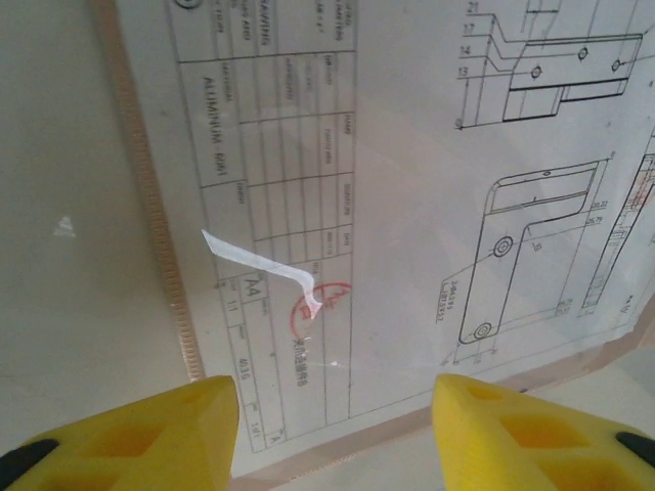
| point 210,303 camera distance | 0.11 m. |
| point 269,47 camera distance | 0.08 m. |
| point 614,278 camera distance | 0.18 m. |
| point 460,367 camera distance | 0.17 m. |
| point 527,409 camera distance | 0.07 m. |
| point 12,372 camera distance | 0.10 m. |
